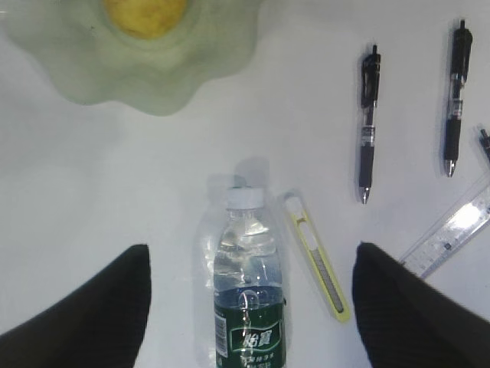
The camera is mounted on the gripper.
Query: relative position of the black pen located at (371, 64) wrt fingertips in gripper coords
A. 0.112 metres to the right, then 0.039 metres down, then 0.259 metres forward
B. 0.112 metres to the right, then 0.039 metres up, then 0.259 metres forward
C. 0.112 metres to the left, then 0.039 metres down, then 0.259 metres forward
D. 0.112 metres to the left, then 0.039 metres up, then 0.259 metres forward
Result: B
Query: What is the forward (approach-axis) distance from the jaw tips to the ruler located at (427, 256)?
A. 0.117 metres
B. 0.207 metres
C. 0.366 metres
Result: B
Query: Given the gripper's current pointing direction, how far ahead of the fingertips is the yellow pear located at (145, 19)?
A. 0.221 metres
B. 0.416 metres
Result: A
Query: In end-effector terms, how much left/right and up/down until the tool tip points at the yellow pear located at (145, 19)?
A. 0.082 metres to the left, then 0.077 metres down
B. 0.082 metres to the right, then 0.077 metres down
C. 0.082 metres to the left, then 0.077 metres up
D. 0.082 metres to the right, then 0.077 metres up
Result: C
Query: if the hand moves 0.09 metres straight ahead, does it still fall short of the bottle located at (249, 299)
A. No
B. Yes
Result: B
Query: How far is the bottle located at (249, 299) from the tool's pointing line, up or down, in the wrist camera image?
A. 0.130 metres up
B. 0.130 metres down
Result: B
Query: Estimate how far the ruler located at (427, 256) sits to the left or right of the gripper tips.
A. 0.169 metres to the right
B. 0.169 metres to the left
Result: A
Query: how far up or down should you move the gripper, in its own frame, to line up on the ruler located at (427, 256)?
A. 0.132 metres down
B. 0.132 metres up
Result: A
